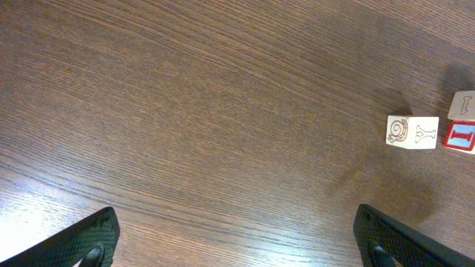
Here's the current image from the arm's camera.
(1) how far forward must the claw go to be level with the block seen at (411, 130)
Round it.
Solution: 13 centimeters.
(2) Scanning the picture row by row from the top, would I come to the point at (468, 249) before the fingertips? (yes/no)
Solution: No.
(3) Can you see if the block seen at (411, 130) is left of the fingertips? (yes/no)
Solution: No.
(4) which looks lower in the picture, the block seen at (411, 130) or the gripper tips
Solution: The gripper tips.
